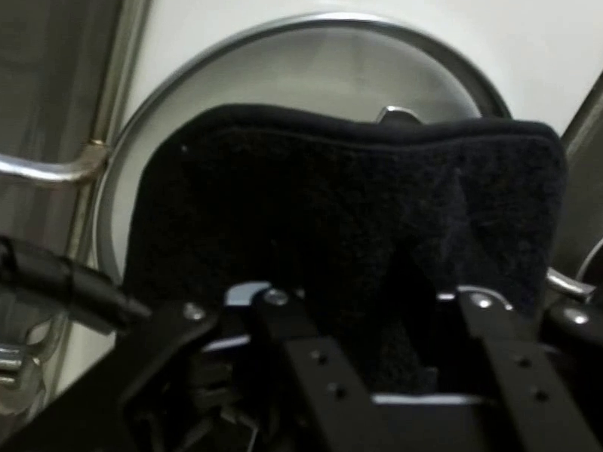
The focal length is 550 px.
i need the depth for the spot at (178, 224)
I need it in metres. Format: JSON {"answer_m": 0.151}
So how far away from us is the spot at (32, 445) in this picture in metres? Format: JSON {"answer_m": 0.079}
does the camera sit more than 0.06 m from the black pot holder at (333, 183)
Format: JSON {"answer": true}
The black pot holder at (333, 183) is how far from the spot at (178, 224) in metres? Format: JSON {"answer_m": 0.044}
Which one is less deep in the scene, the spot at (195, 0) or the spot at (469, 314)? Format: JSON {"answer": "spot at (469, 314)"}
